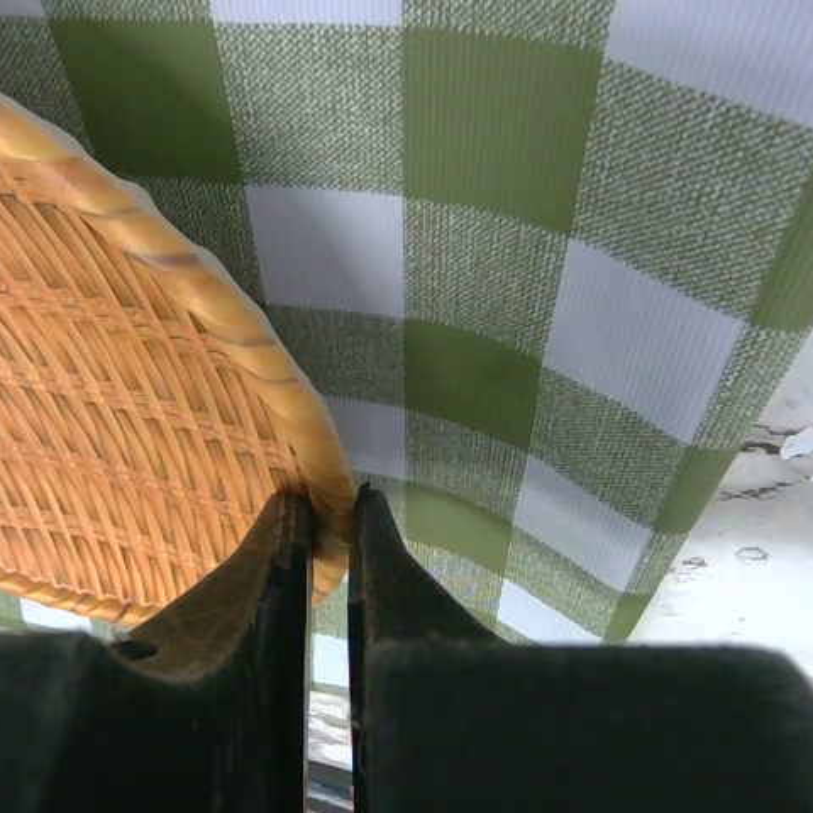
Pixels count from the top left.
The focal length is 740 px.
Q1. Under 3.4 cm from my fingertips to the green-and-white checked cloth at (534, 199)?
A. No
B. Yes
A1. A

